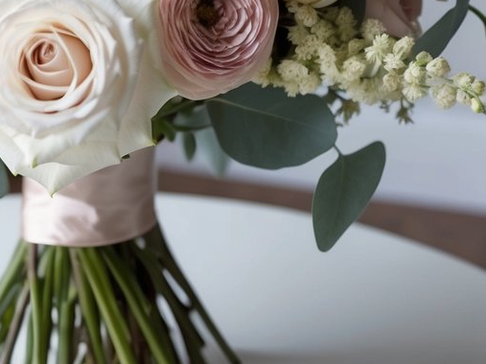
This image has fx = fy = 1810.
The distance between the camera and the pink satin ribbon comes out to 86.7 cm.
From where the picture was taken, the spot at <96, 54> is about 71.3 cm away.
Of the spot at <327, 269> and the spot at <11, 144>, the one farther from the camera is the spot at <327, 269>.
